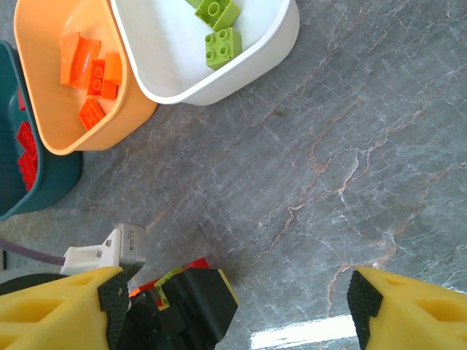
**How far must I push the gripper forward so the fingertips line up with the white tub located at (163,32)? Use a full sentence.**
The white tub lies ahead of the gripper tips, along the gripper axis, by 30.6 cm.

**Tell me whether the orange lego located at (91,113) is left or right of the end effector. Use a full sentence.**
To grasp the orange lego located at (91,113), the jaws have to slide left.

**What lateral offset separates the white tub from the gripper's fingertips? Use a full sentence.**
Compared with the fingertips, the white tub sits off to the side by 8.7 cm to the left.

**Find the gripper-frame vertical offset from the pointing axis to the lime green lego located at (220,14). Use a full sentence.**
The up/down offset of the lime green lego located at (220,14) from the tool axis, in the gripper's frame, is 9.1 cm up.

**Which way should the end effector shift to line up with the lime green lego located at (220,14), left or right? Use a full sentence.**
In this image, the lime green lego located at (220,14) sits on the gripper's left.

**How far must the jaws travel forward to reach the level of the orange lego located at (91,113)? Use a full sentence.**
To be level with the orange lego located at (91,113), the gripper must still advance 30.6 cm.

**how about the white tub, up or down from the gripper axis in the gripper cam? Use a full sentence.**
To point straight at the white tub, the robot's hand shifts in its camera picture up.

